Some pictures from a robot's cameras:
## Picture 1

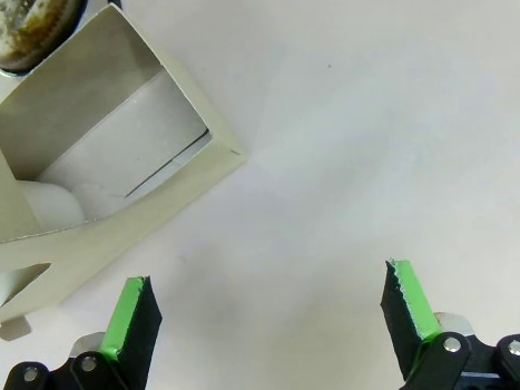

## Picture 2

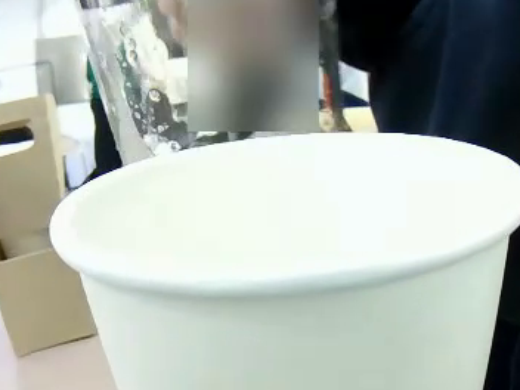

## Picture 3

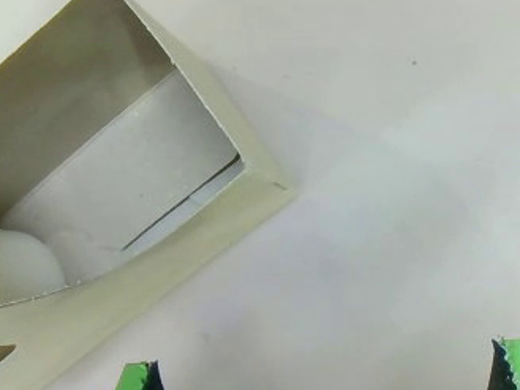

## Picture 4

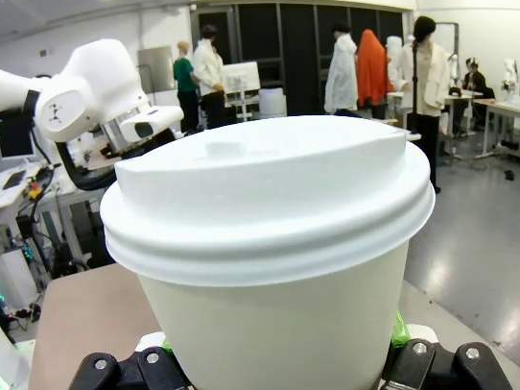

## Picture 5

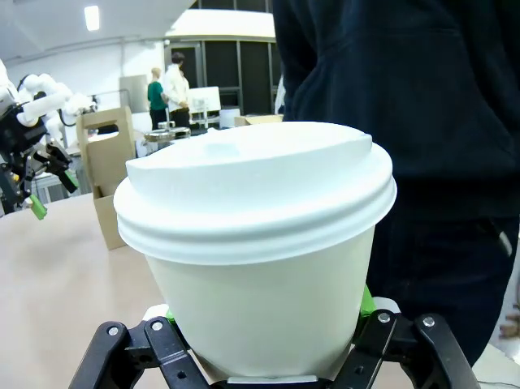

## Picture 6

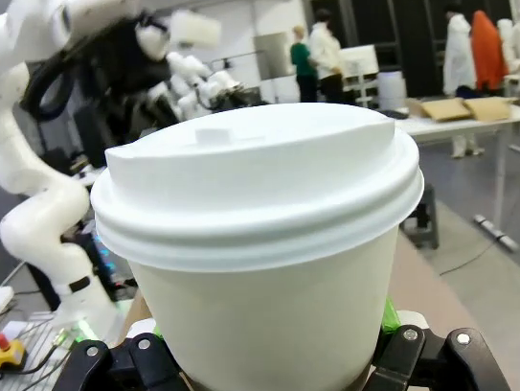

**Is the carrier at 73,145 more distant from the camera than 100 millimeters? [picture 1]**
Yep

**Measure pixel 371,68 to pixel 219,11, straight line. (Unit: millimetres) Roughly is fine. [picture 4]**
3074 millimeters

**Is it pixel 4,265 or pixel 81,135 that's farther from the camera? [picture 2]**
Pixel 81,135

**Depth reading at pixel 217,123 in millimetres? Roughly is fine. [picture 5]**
5296 millimeters

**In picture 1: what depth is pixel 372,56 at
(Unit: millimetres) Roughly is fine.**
238 millimeters

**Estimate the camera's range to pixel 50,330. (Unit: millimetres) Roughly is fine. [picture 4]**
650 millimeters

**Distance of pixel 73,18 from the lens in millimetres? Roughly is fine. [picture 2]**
5770 millimeters

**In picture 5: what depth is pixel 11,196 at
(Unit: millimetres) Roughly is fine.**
317 millimeters

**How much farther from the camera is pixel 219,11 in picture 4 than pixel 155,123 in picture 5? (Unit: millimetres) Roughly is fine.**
1317 millimeters

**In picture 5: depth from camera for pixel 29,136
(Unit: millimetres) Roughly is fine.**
335 millimeters

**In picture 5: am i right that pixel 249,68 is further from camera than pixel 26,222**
Yep

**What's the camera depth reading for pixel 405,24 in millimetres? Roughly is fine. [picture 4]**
6688 millimeters

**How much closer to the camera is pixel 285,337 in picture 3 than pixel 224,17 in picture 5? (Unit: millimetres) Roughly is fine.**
5125 millimeters

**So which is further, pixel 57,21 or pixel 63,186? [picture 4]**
Pixel 57,21

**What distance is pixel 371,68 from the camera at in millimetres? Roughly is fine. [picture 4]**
4281 millimeters

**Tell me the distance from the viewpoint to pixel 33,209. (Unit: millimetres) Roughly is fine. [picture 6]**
624 millimeters

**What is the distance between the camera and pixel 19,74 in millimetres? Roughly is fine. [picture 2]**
5609 millimeters

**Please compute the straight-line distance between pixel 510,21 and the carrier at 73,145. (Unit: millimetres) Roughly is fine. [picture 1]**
319 millimeters

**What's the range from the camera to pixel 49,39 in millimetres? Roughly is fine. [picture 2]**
5660 millimeters

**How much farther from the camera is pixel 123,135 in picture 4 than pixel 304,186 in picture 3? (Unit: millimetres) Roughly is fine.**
248 millimeters

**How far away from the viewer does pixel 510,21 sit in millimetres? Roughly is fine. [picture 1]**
225 millimeters

